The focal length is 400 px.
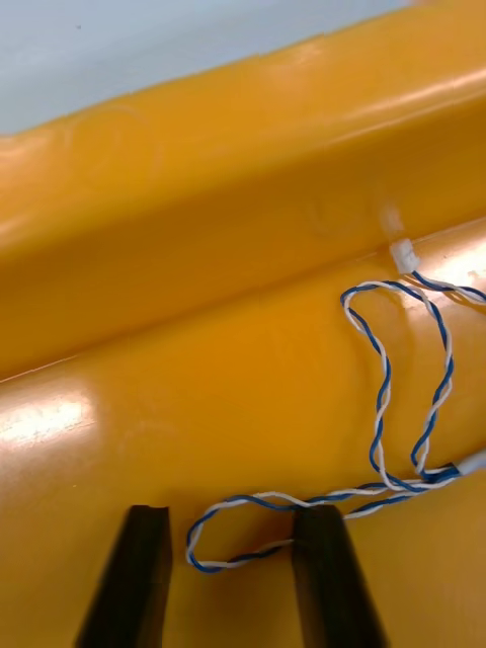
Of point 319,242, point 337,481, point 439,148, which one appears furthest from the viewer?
point 337,481

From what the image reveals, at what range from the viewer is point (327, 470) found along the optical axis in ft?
0.35

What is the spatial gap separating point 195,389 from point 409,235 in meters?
0.07

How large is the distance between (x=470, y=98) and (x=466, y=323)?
0.246 feet

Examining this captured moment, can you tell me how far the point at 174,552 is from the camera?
0.11 m

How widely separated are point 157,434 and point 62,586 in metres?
0.05

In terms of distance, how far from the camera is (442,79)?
0.164 ft

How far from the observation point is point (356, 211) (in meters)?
0.08

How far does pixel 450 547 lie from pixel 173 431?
0.08m

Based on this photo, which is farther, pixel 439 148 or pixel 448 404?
pixel 448 404

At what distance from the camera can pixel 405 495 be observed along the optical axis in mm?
106

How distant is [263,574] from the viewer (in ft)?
0.34

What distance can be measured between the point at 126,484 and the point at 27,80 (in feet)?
0.42

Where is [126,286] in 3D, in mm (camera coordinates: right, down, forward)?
(-20, -7, 74)

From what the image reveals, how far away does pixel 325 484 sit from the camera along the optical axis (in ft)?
0.35

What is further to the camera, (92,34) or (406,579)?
(92,34)

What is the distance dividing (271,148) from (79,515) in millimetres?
105

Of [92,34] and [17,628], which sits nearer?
[17,628]

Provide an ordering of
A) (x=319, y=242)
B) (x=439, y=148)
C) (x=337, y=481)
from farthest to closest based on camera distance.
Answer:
1. (x=337, y=481)
2. (x=319, y=242)
3. (x=439, y=148)

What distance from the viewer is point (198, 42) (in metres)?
0.12

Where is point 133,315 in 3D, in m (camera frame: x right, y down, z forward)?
(-0.024, -0.002, 0.094)

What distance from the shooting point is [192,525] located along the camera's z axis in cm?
10.6

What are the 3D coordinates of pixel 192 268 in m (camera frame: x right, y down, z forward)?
(-0.008, -0.011, 0.077)
